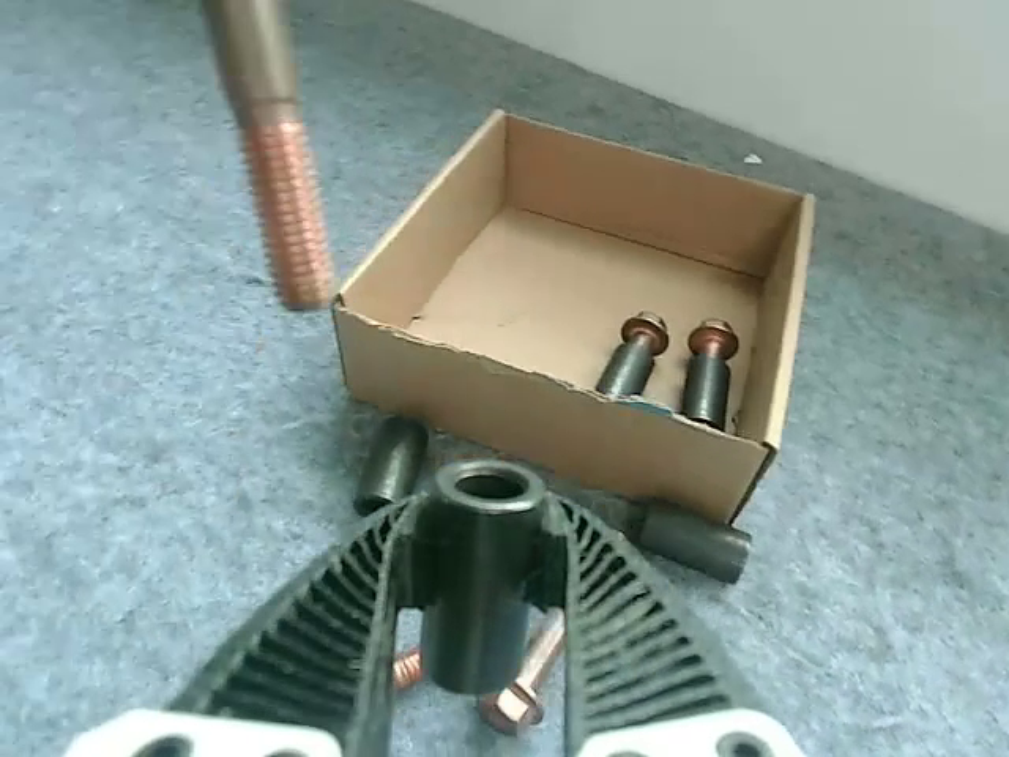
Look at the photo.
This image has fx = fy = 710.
In the real world, how wide is the cardboard box?
(A) 0.152 m
(B) 0.269 m
-> A
Distance of the cardboard box from the lens?
(A) 0.529 m
(B) 1.478 m
(C) 0.316 m
(D) 0.884 m
-> C
What depth does the camera see the copper bolt at <246, 27> at?
(A) 0.088 m
(B) 0.220 m
(C) 0.139 m
-> A
